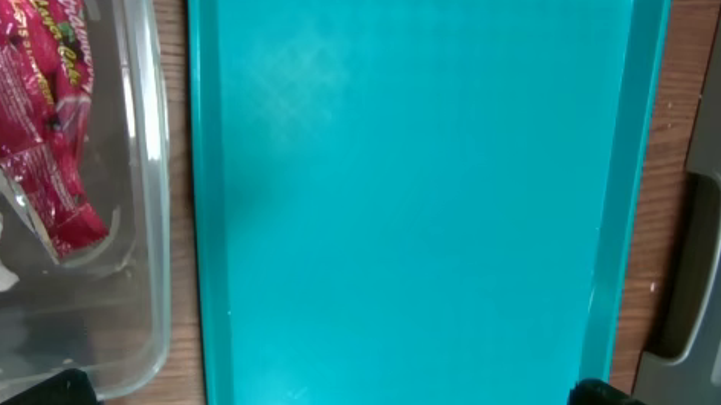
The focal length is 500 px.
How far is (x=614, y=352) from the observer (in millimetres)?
416

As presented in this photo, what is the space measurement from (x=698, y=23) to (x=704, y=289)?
0.20 metres

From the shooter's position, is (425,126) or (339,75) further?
(425,126)

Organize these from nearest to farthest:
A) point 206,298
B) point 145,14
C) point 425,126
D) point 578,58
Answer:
point 145,14
point 206,298
point 425,126
point 578,58

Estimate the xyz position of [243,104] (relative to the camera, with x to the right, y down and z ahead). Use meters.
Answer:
(-0.063, -0.052, 0.267)

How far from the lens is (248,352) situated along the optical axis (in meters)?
0.29

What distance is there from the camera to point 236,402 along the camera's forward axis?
0.30 m

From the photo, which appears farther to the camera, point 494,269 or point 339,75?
point 494,269

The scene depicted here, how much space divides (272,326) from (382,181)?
11.1 centimetres

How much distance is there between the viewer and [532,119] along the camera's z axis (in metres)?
0.34

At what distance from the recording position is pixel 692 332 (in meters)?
0.39

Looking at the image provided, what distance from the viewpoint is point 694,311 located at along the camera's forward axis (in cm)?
39.6

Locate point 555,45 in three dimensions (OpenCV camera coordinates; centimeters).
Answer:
(12.5, -10.2, 33.2)

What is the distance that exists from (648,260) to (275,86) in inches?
12.93

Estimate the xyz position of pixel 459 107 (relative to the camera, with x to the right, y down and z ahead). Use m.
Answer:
(0.061, -0.059, 0.315)

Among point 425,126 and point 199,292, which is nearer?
point 199,292

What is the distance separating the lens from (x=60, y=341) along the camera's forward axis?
0.25m

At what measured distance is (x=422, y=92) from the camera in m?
0.30

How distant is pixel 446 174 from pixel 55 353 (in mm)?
248

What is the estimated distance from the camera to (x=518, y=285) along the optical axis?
0.36 meters

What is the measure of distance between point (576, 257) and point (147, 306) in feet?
0.98

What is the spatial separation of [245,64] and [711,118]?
0.35 meters

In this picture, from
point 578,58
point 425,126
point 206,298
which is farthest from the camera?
point 578,58
